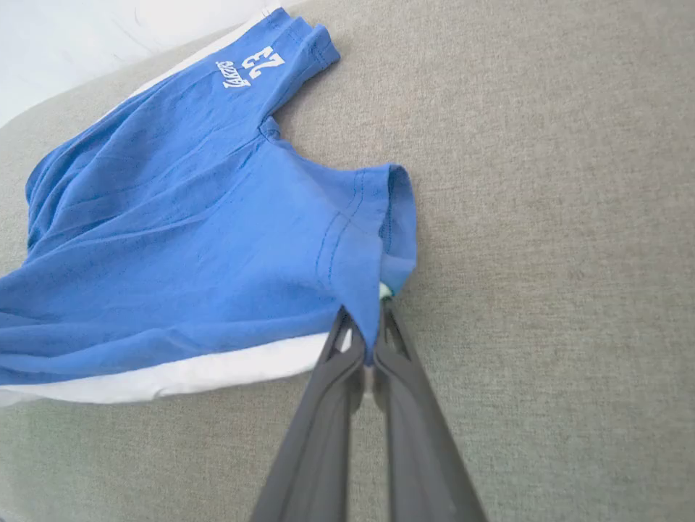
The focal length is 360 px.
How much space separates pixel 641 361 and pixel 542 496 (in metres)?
0.07

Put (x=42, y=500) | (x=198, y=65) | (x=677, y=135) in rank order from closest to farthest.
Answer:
1. (x=677, y=135)
2. (x=42, y=500)
3. (x=198, y=65)

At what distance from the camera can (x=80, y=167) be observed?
299mm

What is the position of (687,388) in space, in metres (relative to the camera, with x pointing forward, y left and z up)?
(0.133, -0.138, -0.052)

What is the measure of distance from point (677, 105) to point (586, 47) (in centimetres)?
6.5

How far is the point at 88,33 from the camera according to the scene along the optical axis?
554mm

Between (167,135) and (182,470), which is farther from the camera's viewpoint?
(167,135)

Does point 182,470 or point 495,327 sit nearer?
point 495,327

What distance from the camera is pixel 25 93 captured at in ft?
2.25

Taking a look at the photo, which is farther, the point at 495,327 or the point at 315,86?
the point at 315,86

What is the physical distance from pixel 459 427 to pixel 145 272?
0.20m

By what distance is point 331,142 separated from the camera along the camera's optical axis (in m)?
0.24

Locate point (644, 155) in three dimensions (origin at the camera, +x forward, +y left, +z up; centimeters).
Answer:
(16.7, -14.9, 5.3)

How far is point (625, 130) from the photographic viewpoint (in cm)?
17.5

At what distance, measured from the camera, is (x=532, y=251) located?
17.1cm

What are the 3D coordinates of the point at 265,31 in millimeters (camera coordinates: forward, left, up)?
(309, 71, 198)

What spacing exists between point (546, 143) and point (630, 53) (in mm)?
79

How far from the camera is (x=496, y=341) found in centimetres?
16.6

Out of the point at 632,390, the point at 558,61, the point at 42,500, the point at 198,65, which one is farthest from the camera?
the point at 198,65

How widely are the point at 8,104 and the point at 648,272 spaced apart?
3.444 ft

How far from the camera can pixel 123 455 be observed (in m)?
0.23

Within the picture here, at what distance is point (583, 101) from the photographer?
0.621 ft

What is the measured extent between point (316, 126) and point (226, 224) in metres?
0.09
